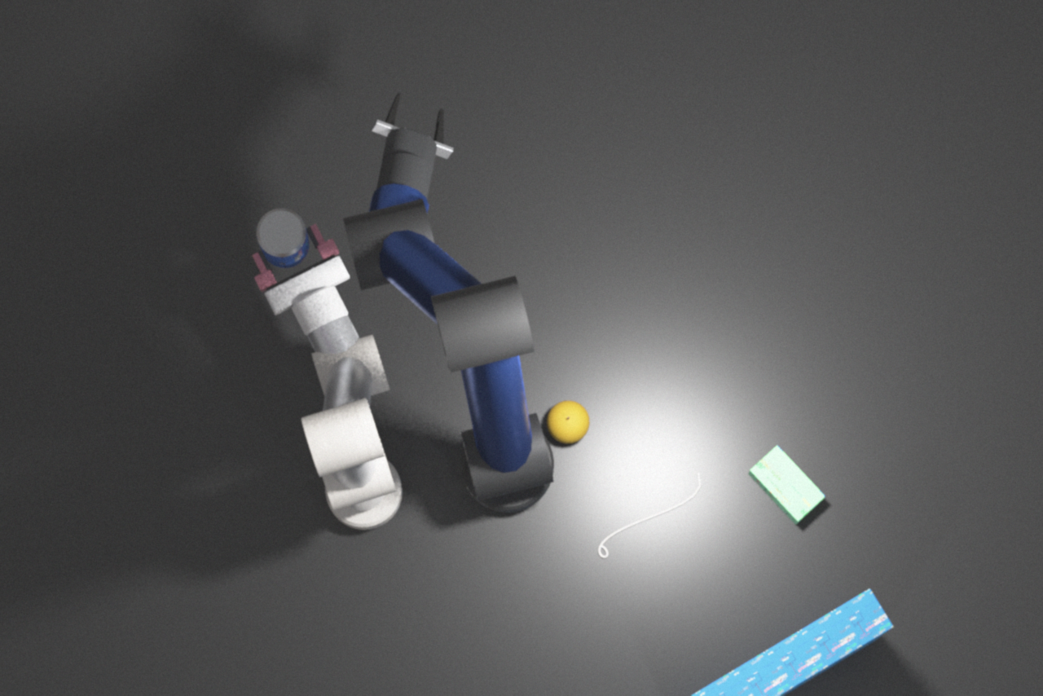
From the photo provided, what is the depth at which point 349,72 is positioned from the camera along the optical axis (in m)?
3.919

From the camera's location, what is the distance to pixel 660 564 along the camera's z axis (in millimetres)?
3780

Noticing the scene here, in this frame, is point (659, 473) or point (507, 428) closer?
point (507, 428)

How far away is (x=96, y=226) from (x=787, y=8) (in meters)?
1.035

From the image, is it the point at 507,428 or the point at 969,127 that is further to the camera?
the point at 969,127

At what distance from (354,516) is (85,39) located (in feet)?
2.627

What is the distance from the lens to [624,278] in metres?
3.859

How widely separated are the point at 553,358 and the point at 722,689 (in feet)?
1.831

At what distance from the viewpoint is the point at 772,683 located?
355.5 centimetres

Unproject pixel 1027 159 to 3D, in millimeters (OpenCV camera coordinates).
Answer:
(720, -268, 3889)

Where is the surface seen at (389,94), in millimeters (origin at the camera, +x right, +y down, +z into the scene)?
(-189, -363, 3913)

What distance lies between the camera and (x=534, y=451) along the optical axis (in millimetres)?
3669

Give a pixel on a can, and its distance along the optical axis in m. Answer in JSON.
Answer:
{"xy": [283, 238], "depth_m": 3.655}

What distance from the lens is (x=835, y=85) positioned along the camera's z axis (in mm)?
3912

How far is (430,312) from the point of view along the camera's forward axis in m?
3.386

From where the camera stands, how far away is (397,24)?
3933 mm

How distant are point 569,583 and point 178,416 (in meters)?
0.594
